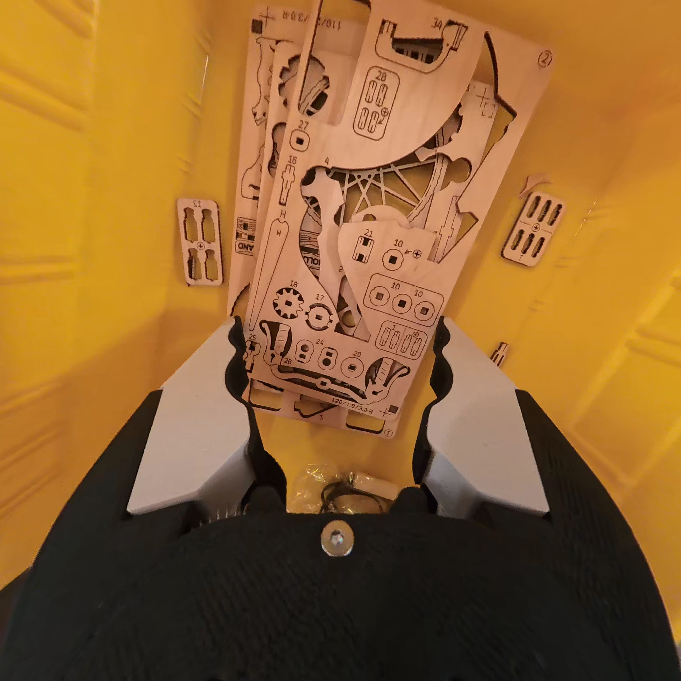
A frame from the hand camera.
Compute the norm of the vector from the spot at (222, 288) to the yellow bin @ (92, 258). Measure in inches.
It's about 2.2 in.
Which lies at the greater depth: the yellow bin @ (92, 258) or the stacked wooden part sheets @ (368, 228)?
The stacked wooden part sheets is farther.
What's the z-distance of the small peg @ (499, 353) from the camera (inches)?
6.1 in, roughly.
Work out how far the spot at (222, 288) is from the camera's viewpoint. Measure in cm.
Its depth is about 14.9 cm.
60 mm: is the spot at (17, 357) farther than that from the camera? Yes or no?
yes
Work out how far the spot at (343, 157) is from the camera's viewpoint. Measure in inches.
I'd say 4.7 in.
